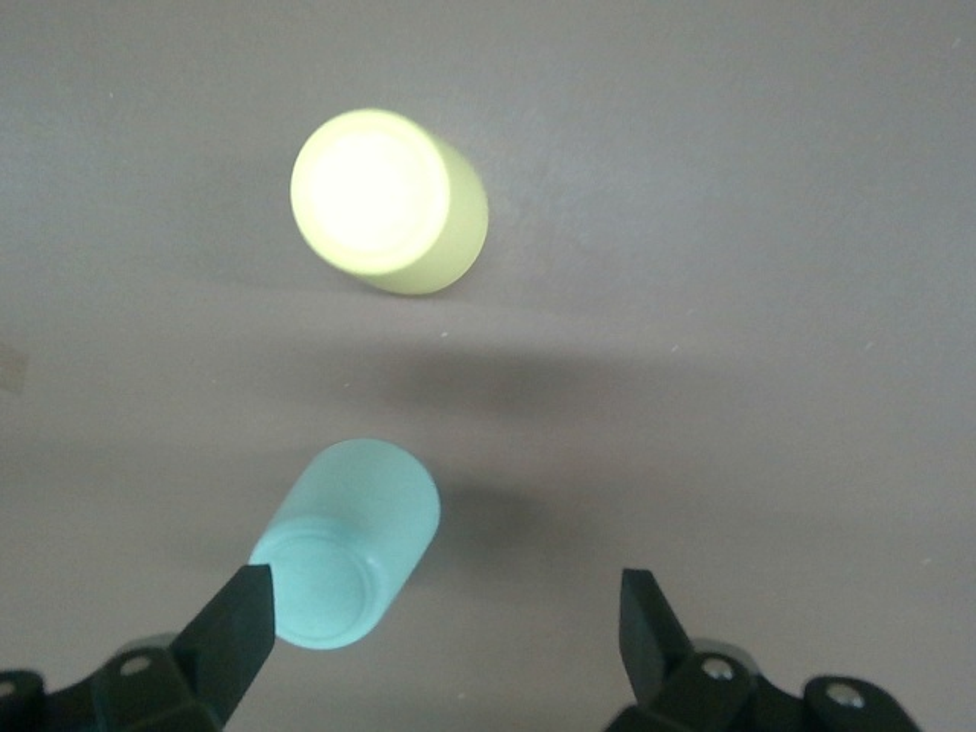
Would telling the robot to swing its gripper leftward in the camera frame send it away from it or toward it, with respect to the blue cup @ <351, 532>?
toward it

If you spun the picture half a turn, which of the yellow cup @ <388, 202> or the blue cup @ <351, 532> would sit higher in the frame?
the blue cup

